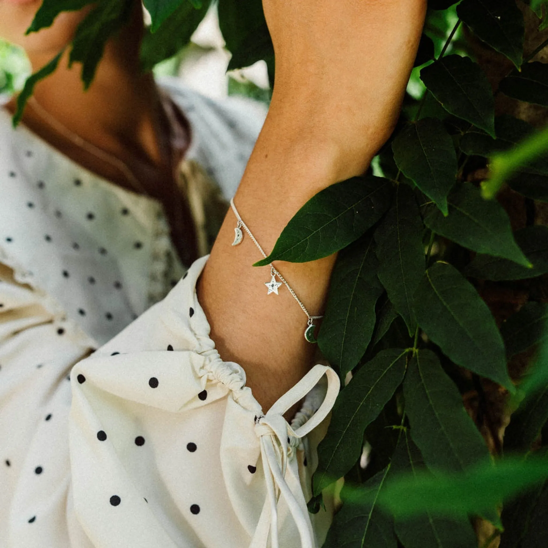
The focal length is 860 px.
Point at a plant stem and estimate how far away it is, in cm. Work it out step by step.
Position in the image: (436, 61)
Endpoints: (413, 121), (459, 19)
Apparent span = √((459 - 413)² + (121 - 19)²) = 112 px
Actual span ≈ 5.1 cm
Depth = focal length × actual span / apparent span = 860 × 5.1 / 112 = 39.2 cm
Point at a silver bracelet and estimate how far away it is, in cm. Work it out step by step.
Position in the image: (274, 273)
Endpoints: (230, 199), (315, 341)
Apparent span = √((315 - 230)² + (341 - 199)²) = 165 px
Actual span ≈ 8.0 cm
Depth = focal length × actual span / apparent span = 860 × 8.0 / 165 = 41.7 cm
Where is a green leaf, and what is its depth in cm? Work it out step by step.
Position in the image: (401, 252)
Endpoints: (401, 185), (410, 334)
Apparent span = √((410 - 401)² + (334 - 185)²) = 149 px
Actual span ≈ 6.4 cm
Depth = focal length × actual span / apparent span = 860 × 6.4 / 149 = 36.9 cm
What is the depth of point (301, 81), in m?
0.394
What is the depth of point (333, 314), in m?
0.383
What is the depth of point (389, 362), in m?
0.376
